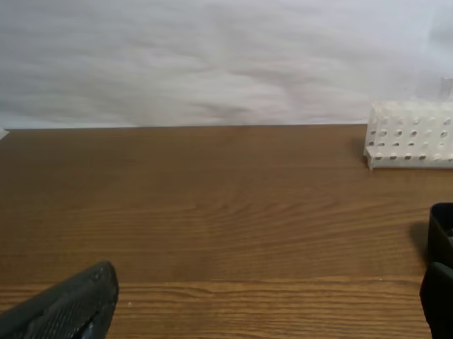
<question>Determine the left-right offset of the pale rack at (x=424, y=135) from the fingertips. Report lengths in centimeters.</question>
<answer>21.7 cm to the right</answer>
<question>Given the gripper's current pointing direction, how far ahead of the fingertips is the pale rack? Report lengths in centimeters.</question>
<answer>35.9 cm</answer>
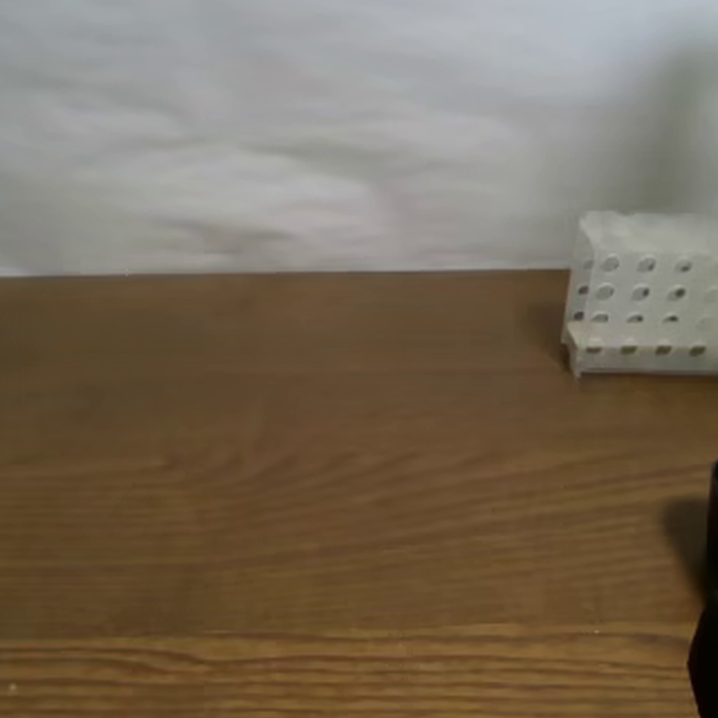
<question>Determine the left-right offset of the pale rack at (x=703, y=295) from the fingertips. Report lengths in centimeters.</question>
<answer>22.0 cm to the right</answer>
<question>Given the gripper's current pointing direction, how far ahead of the fingertips is the pale rack? Report lengths in centimeters.</question>
<answer>35.9 cm</answer>
